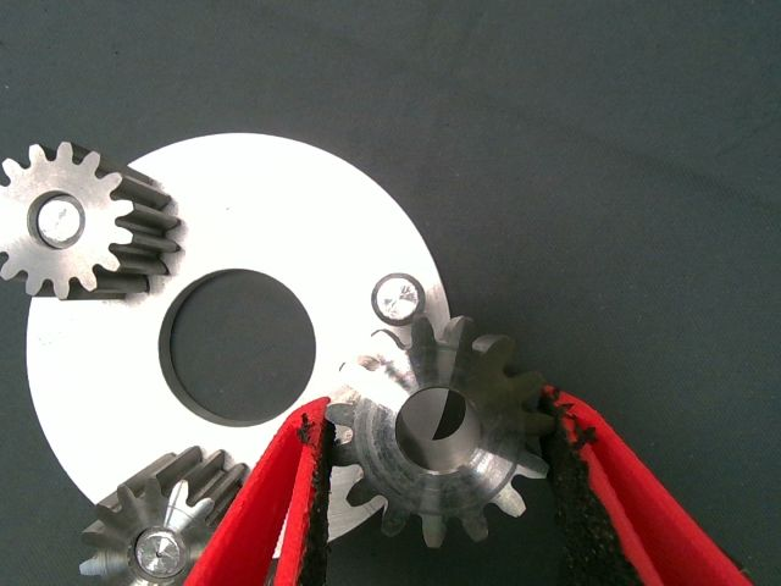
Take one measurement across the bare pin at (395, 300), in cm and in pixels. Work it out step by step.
True size ≈ 1.4 cm
Endpoints: (379, 317), (416, 280)
Apparent size = √((416 − 379)² + (317 − 280)²) = 52 px
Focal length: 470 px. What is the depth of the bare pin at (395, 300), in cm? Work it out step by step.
Depth = focal length × true size / apparent size = 470 × 1.4 / 52 = 12.7 cm
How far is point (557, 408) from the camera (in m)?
0.085
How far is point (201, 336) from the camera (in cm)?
15.9
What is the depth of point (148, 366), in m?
0.152
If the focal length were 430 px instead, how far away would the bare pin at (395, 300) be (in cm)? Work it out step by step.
Depth = focal length × true size / apparent size = 430 × 1.4 / 52 = 11.6 cm
